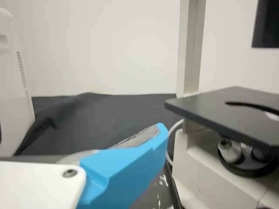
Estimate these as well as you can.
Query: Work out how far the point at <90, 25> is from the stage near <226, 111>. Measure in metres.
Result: 0.877 m or so.
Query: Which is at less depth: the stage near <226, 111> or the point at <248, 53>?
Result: Going with the stage near <226, 111>.
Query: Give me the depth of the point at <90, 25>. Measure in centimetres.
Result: About 94.6 cm from the camera.
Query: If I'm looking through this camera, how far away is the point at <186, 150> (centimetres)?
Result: Maybe 32.4 cm.
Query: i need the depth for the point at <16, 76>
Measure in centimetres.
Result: 51.6 cm, roughly.
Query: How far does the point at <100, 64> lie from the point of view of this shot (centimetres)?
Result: Maybe 100.6 cm.
